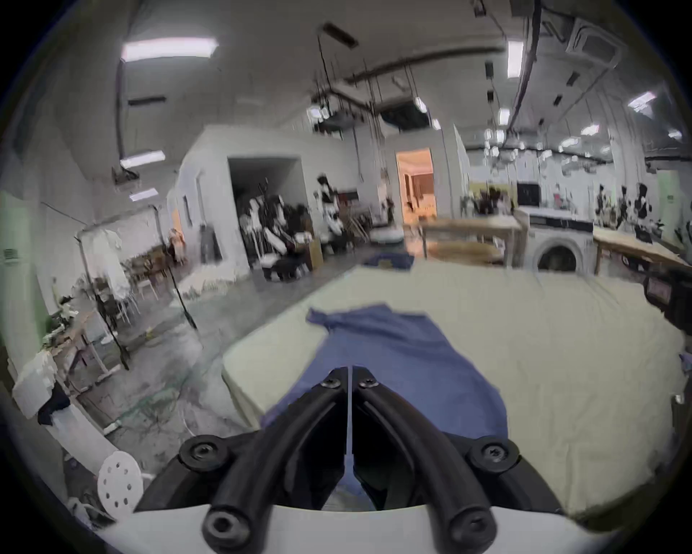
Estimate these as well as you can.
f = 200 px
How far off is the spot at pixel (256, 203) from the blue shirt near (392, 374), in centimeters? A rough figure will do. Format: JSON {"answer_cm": 284}
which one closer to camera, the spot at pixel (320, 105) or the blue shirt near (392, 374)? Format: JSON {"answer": "blue shirt near (392, 374)"}
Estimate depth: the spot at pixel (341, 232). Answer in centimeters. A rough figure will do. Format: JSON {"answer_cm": 383}
